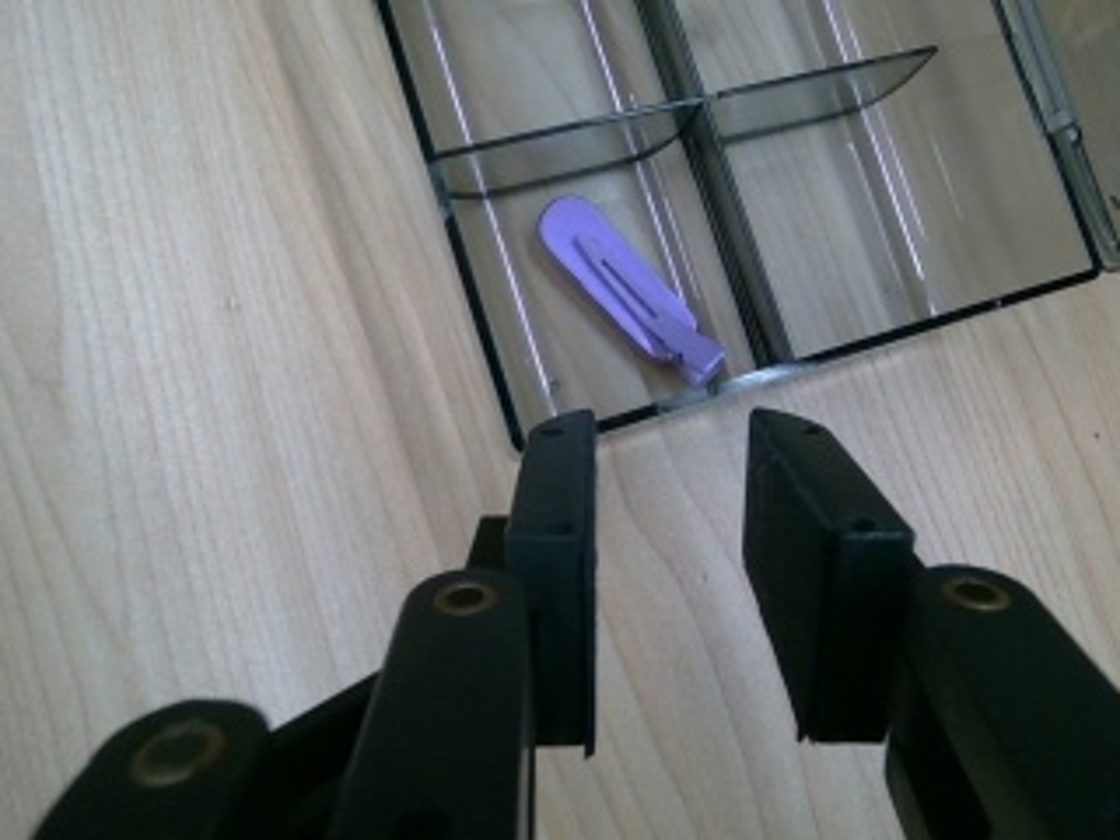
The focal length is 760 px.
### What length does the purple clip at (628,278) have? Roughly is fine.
Approximately 5 cm.

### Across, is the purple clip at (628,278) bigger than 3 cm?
no

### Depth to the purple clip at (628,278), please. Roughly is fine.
It's roughly 17 cm from the lens.

